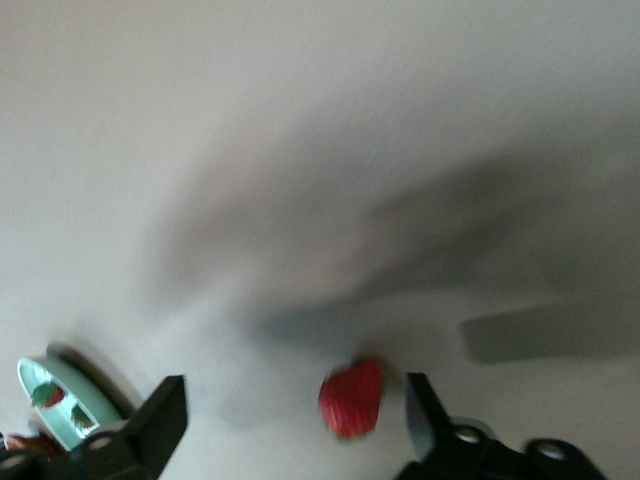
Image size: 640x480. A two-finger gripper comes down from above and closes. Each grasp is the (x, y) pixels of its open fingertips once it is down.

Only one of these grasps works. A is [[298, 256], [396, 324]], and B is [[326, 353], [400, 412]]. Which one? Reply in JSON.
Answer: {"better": "B", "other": "misses"}

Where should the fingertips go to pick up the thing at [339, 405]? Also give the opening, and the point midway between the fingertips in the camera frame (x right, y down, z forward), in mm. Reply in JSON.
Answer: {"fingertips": [[316, 355], [406, 416]], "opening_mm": 51, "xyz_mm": [18, 70, 188]}

